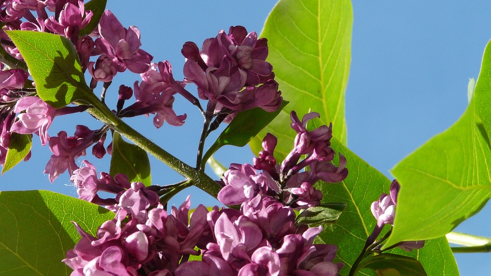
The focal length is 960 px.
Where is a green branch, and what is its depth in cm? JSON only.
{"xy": [149, 145], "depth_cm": 28.0}
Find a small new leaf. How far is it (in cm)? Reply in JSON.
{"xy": [244, 128], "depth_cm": 29.6}
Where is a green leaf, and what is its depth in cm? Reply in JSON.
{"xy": [310, 47], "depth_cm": 37.9}
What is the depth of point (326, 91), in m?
0.38
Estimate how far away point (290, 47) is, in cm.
37.9
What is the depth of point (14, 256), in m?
0.28
